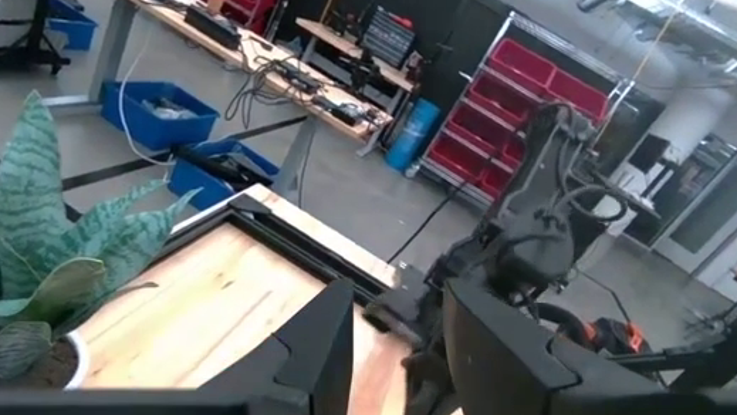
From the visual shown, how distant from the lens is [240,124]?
3.49 m

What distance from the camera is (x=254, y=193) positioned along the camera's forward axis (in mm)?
881

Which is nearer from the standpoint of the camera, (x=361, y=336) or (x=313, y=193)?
(x=361, y=336)

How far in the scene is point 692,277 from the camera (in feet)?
16.27

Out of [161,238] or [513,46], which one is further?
[513,46]

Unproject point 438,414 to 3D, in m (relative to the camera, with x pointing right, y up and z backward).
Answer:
(0.059, -0.177, -0.388)

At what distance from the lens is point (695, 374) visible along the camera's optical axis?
646 millimetres

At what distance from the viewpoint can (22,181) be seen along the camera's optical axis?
0.30 m

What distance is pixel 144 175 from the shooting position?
2.33 m

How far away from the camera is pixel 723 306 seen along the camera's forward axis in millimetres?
4879

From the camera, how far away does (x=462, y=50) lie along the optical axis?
443.3cm

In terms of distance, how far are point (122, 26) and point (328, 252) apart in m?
2.40

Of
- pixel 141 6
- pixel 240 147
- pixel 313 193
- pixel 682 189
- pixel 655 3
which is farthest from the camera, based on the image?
pixel 682 189

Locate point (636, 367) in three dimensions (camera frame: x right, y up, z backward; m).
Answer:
(0.387, -0.231, -0.659)

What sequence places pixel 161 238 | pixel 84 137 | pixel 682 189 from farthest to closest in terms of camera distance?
pixel 682 189, pixel 84 137, pixel 161 238

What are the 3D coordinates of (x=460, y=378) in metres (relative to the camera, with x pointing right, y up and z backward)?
(0.019, -0.035, -0.093)

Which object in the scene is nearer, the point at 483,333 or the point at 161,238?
the point at 483,333

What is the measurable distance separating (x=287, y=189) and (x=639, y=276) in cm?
448.3

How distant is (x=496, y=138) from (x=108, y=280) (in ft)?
14.48

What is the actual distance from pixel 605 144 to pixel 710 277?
2057 millimetres

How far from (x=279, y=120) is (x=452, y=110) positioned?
1.67 metres

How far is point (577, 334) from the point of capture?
208.0 centimetres

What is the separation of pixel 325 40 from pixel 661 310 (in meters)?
4.37
